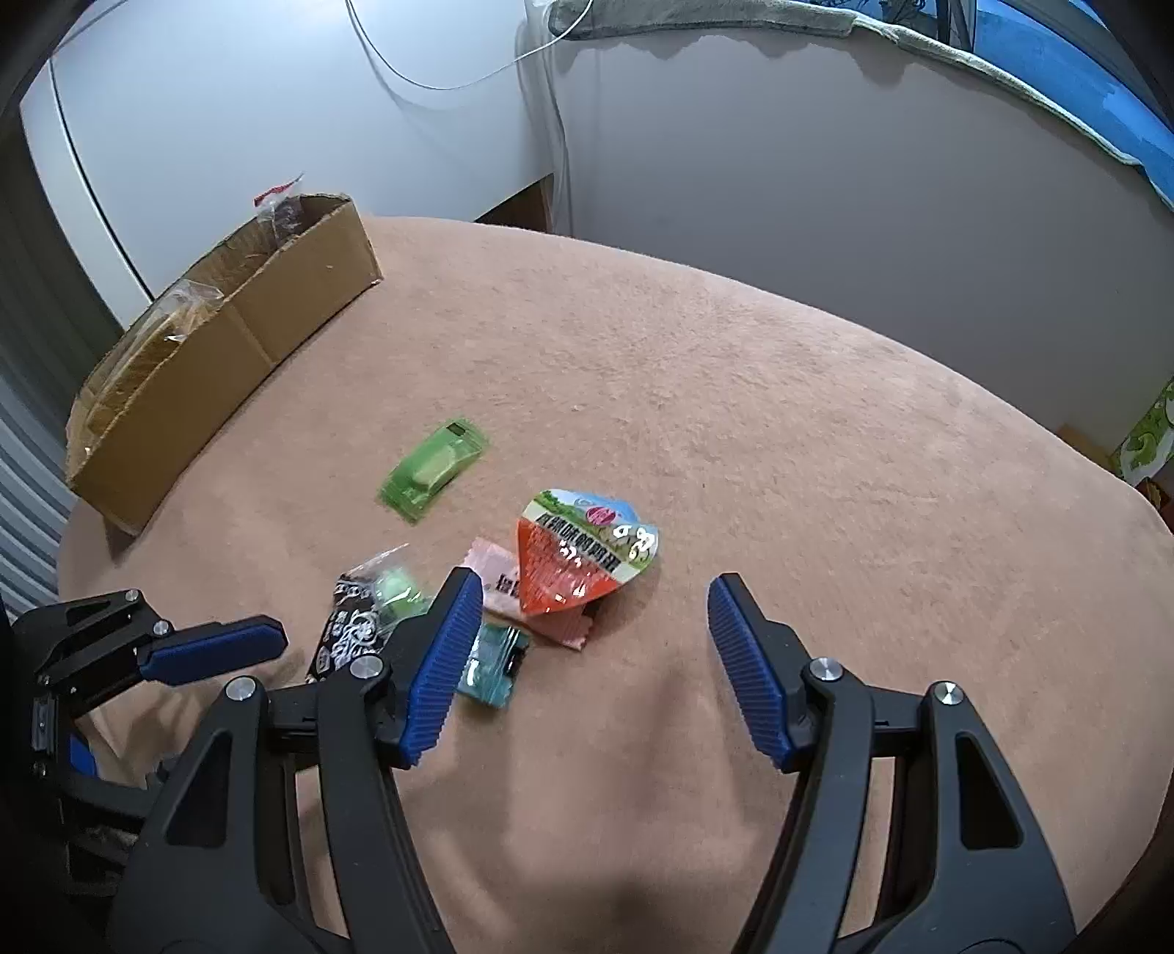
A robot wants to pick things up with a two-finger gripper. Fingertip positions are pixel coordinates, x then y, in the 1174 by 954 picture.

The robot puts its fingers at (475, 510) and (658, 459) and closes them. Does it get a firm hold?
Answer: No

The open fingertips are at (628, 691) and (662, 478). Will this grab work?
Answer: No

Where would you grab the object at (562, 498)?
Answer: [[486, 584], [687, 531]]

